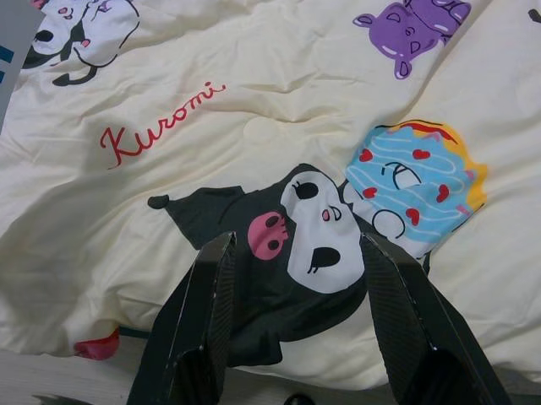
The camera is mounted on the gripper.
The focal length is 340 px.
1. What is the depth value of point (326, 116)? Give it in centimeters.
It's 33.9 centimeters away.
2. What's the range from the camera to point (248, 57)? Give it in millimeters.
Roughly 377 millimeters.
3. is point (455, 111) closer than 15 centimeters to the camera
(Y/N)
N.
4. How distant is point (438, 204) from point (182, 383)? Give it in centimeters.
Approximately 26.2 centimeters.
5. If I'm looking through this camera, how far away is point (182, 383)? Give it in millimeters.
Point (182, 383) sits about 65 millimeters away.
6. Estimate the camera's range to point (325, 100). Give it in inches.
About 13.6 inches.
